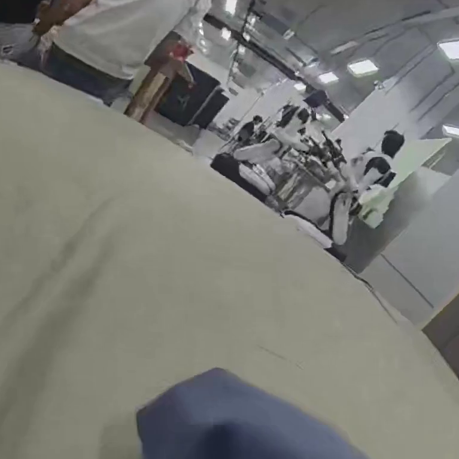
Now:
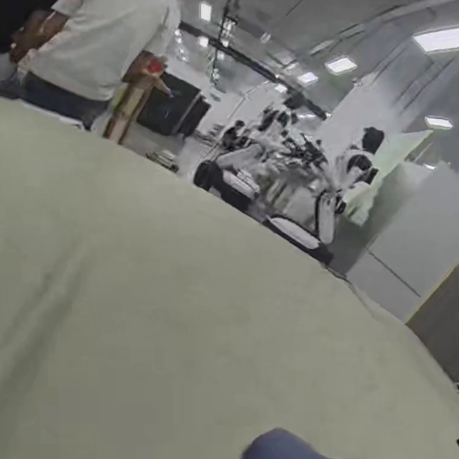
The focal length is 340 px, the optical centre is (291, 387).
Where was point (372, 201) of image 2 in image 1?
[387, 205]
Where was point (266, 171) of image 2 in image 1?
[280, 168]
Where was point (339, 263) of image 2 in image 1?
[352, 264]
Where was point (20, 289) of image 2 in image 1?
[32, 256]
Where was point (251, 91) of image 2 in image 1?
[269, 88]
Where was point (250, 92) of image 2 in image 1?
[268, 88]
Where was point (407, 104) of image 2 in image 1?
[427, 111]
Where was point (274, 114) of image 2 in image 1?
[295, 110]
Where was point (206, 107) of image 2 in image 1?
[224, 100]
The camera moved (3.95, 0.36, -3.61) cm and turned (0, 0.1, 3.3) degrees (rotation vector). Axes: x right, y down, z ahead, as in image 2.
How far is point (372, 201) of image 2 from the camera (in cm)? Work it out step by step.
Match in image 1: (387, 205)
Lens distortion: too large to triangulate
Estimated depth: about 334.5 cm
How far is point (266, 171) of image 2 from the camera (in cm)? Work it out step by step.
Match in image 1: (280, 168)
Lens distortion: too large to triangulate
Estimated depth: about 364.7 cm
